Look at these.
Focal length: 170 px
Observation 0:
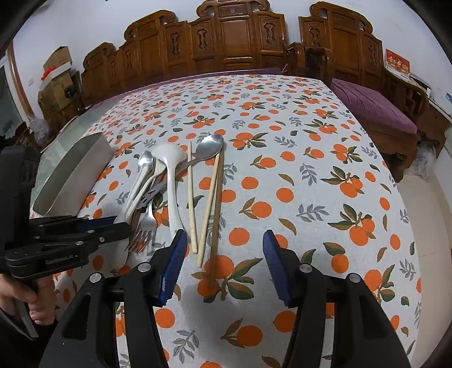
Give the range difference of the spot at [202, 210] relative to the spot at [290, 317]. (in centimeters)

About 8.3 cm.

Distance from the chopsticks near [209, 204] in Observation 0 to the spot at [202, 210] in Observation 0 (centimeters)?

About 1.0 cm.

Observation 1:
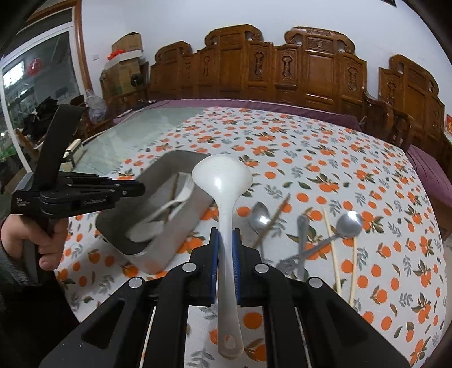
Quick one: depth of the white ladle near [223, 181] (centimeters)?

About 14.2 cm.

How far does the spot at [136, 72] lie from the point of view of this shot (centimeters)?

About 148.7 cm.

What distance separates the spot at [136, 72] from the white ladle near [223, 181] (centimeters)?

About 218.3 cm.

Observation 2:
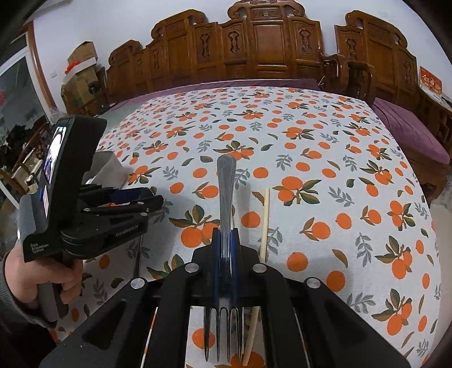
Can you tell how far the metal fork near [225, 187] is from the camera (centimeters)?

About 15.0 cm.

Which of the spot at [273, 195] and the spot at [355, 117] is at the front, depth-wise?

The spot at [273, 195].

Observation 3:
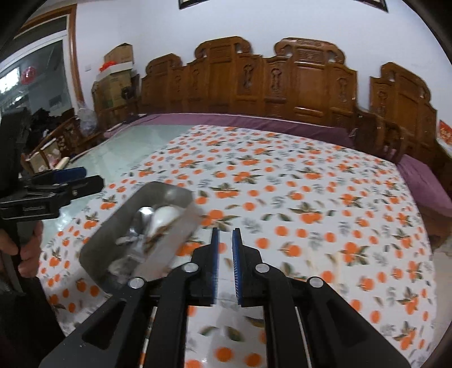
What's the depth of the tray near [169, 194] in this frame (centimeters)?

About 32.0 cm.

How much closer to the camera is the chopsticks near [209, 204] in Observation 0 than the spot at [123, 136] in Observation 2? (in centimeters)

22.3 cm.

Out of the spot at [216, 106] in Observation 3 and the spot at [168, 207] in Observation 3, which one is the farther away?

The spot at [216, 106] in Observation 3.

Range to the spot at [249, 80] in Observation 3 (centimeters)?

About 111.4 cm.

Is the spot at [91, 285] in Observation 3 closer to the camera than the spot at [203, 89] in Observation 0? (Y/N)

Y.

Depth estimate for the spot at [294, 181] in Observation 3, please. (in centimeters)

About 37.2 cm.

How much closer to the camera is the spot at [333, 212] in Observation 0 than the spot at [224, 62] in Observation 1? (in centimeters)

99.0 cm.

